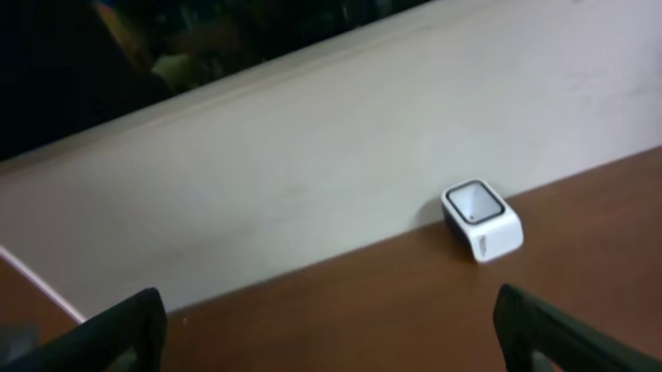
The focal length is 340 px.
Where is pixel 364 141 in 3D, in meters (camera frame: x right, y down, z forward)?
(0.058, -0.081, 0.600)

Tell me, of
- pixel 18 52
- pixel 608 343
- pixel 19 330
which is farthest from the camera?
pixel 19 330

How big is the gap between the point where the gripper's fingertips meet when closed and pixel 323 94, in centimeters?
49.9

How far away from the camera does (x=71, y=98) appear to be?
548 mm

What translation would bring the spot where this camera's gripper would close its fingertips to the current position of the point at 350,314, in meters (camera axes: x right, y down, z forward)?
(0.030, 0.176, 0.454)

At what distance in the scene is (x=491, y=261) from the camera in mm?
546

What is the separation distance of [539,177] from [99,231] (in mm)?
860

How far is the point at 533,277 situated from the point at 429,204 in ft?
0.737

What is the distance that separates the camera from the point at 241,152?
1.936ft

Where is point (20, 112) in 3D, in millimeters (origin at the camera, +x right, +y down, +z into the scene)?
(-517, -123, 550)

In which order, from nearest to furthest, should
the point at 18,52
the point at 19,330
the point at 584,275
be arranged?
the point at 584,275, the point at 18,52, the point at 19,330

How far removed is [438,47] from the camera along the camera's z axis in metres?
0.538

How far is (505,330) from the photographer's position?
0.088 meters

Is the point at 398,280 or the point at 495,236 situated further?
the point at 398,280

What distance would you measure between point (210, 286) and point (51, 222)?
1.035 ft

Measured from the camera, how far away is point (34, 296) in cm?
62.9

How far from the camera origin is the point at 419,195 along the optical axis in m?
0.656

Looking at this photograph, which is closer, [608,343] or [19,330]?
[608,343]

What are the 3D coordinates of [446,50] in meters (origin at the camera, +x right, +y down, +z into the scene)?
(0.185, -0.221, 0.542)

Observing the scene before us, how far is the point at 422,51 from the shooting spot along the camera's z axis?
539 millimetres

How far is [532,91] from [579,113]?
110mm

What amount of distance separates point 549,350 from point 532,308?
0.010 m

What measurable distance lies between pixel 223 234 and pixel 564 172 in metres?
0.683

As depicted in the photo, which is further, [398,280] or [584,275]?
[398,280]

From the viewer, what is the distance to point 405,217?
0.676m

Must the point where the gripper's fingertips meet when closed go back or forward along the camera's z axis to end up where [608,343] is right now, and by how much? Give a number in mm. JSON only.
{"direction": "back", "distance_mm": 32}

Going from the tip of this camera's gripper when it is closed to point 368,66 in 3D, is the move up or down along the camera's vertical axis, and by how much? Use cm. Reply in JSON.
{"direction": "up", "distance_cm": 22.8}
